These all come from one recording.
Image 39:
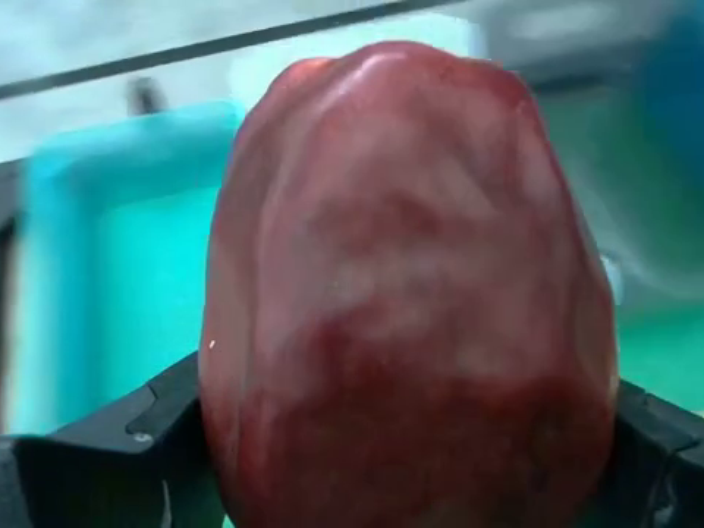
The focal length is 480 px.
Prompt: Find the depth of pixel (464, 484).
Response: 6.2 cm

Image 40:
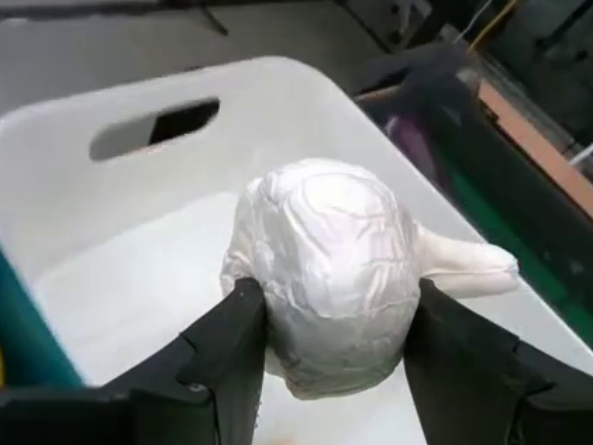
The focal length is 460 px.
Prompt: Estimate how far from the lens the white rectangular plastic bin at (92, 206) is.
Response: 16.4 cm

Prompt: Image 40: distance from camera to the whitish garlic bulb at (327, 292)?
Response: 8.7 cm

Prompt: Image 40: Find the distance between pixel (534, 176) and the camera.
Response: 30.8 cm

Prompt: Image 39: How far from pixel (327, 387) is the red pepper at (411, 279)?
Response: 1.7 cm

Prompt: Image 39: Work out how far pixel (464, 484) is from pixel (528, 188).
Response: 4.0 cm

